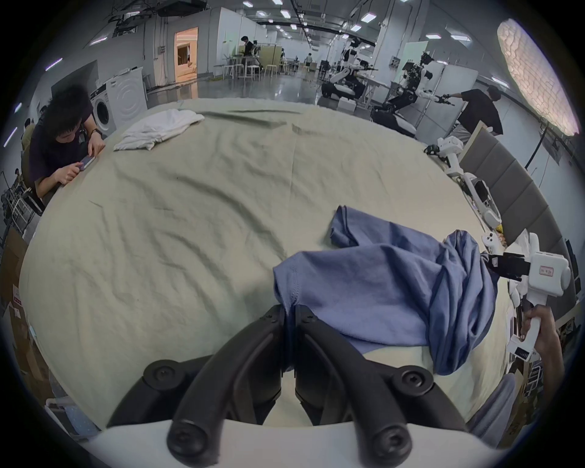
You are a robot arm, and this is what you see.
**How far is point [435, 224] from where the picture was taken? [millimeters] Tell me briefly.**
The camera sees point [435, 224] at a depth of 316 millimeters.

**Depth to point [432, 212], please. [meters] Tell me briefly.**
The z-distance from the camera to point [432, 212] is 0.340 meters.

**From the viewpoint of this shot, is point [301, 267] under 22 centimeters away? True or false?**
true

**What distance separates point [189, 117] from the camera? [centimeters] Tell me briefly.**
Point [189, 117] appears at a camera distance of 39.4 centimeters.

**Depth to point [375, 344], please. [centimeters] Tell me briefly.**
Along the camera's viewing axis, point [375, 344] is 16.2 centimeters out.

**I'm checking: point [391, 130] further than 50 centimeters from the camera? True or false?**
true

